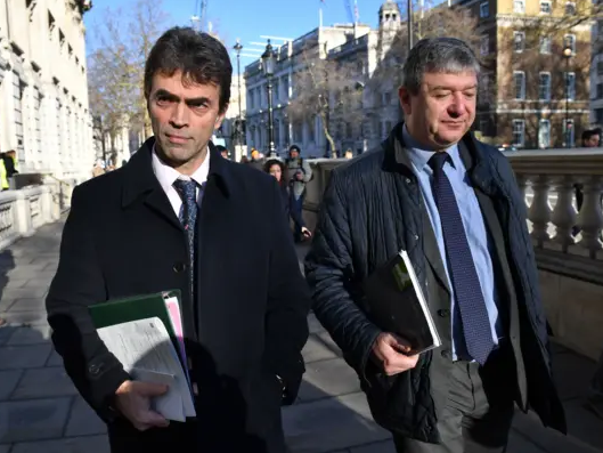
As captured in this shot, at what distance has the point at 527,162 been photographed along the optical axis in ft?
16.8

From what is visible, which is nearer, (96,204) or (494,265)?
(96,204)

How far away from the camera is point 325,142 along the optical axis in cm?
7945

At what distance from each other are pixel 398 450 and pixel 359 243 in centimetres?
81

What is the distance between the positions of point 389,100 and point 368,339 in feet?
209

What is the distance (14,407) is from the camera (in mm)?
4027

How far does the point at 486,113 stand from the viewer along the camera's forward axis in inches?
2066

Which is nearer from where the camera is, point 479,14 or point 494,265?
point 494,265

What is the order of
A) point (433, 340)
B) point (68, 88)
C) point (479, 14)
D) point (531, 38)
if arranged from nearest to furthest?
point (433, 340) < point (531, 38) < point (68, 88) < point (479, 14)

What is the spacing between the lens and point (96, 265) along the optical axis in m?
1.64

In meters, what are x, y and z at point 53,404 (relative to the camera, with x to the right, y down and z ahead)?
(-1.82, 1.30, 4.09)

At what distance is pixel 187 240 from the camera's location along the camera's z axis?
1641 mm

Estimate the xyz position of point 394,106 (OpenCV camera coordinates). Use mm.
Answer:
(10188, -13059, 61982)

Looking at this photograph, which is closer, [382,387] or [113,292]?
[113,292]

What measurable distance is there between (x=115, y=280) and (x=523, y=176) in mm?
4449

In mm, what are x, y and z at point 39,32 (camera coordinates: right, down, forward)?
(-10421, -7702, 22255)

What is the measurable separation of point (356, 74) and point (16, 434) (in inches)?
2545

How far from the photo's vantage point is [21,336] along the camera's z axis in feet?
18.8

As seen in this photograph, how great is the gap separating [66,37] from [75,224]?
3267 cm

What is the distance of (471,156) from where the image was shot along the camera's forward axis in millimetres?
2173

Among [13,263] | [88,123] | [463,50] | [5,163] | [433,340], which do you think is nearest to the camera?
[433,340]

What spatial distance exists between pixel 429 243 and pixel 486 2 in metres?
58.5

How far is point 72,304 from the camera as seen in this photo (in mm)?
1602
